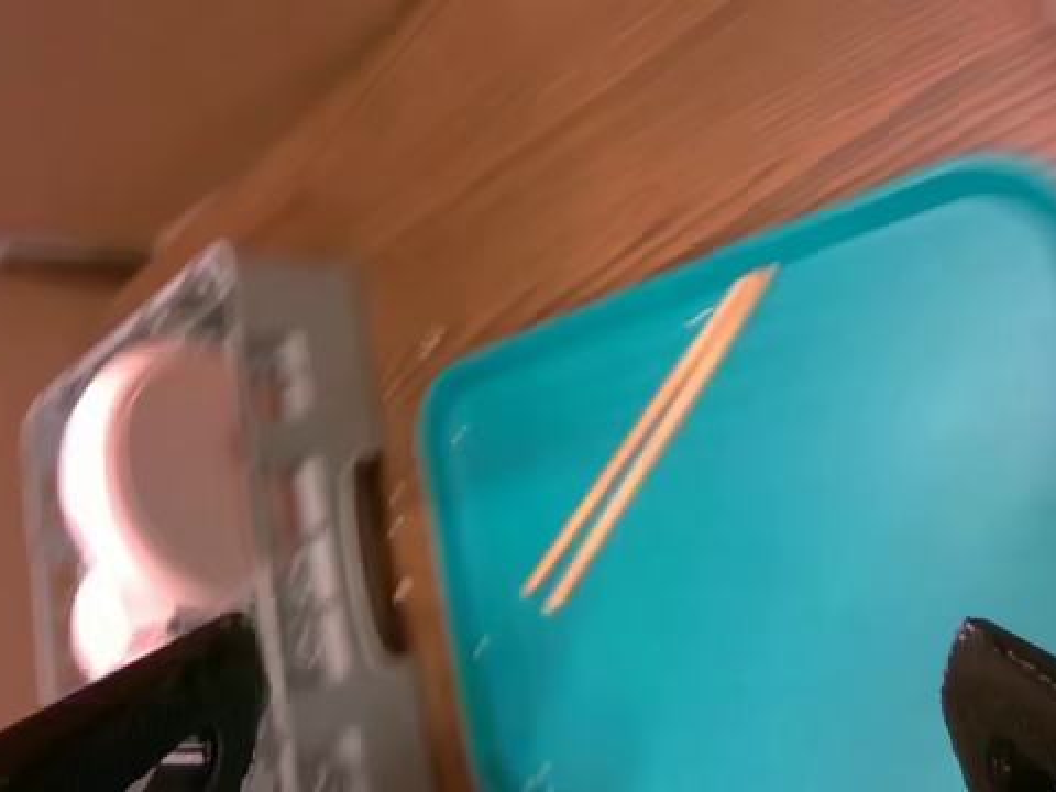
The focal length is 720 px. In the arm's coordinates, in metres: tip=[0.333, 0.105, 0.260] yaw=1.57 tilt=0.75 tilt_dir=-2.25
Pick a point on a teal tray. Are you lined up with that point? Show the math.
Teal tray: pixel (918, 480)
Going straight down, the gripper lands at: (963, 481)
Error right in the picture: about -0.019 m
Error up in the picture: about -0.001 m
Picture right, in the arm's axes = (cos(yaw), sin(yaw)) = (cos(1.57), sin(1.57)) = (0.001, 1.000)
Picture up, in the arm's axes = (-sin(yaw), cos(yaw)) = (-1.000, 0.001)
Move = error right * picture right + error up * picture up = -0.019 * (0.001, 1.000) + (-0.001) * (-1.000, 0.001) = (0.001, -0.019) m
New position = tip + move = (0.333, 0.105) + (0.001, -0.019) = (0.334, 0.086) m
Distance to move = sqrt(0.001^2 + (-0.019)^2) = 0.019 m
Lined up (within 0.02 m)? 0.019 < 0.02, so yes
